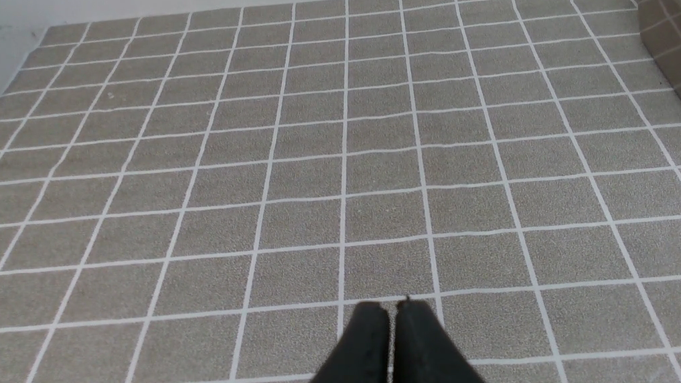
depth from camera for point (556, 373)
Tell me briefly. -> 24.9 cm.
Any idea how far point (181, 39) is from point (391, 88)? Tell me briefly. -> ~20.1 cm
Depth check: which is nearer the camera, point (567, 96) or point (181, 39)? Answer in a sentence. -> The closer one is point (567, 96).
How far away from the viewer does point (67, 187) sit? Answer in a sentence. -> It's roughly 38.6 cm from the lens.
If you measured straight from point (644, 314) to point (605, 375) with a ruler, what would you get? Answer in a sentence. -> That's roughly 3.9 cm.
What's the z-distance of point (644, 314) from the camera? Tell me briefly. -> Maybe 26.5 cm.
